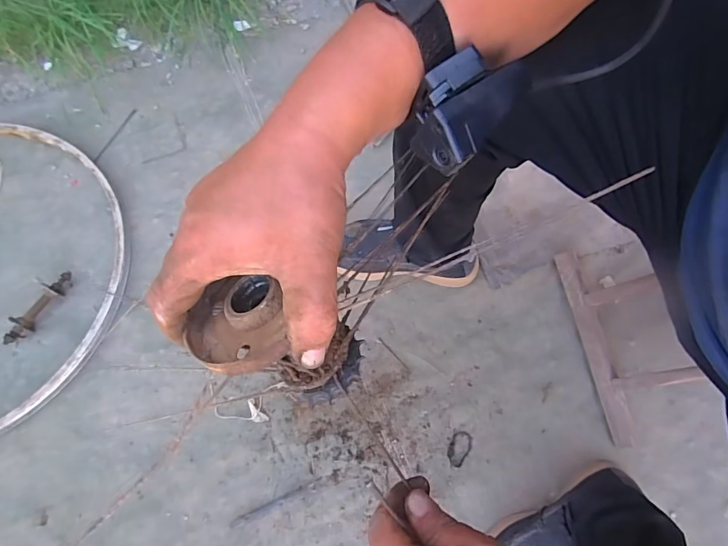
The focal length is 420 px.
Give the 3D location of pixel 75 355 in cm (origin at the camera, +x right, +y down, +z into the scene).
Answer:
(-44.3, 12.6, 65.0)

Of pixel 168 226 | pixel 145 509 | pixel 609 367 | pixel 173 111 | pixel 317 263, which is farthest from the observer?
pixel 173 111

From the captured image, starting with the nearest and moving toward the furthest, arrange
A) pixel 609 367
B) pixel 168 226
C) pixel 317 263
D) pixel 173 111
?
pixel 317 263 → pixel 609 367 → pixel 168 226 → pixel 173 111

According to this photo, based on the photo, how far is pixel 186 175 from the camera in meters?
0.805

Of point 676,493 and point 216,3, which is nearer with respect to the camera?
point 676,493

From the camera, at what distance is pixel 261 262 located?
209 mm

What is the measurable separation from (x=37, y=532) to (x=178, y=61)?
33.54 inches

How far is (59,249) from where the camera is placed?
740 mm

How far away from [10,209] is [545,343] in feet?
3.184

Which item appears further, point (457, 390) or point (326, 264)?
point (457, 390)

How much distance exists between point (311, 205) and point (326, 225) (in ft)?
0.040

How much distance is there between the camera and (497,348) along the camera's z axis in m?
0.700

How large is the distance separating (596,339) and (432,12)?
628 mm

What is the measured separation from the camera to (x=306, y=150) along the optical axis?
204 millimetres

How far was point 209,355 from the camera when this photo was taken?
0.771 feet

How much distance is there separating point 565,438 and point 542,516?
0.129 m

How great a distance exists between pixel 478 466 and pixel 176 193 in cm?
69.5

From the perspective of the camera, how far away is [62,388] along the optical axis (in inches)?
25.39

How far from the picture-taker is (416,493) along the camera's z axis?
24.2 centimetres

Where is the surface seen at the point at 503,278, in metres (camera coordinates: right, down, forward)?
(0.237, 0.009, 0.716)

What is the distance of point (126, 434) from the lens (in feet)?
2.087

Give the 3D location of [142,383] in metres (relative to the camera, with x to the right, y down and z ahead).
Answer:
(-0.346, 0.174, 0.661)
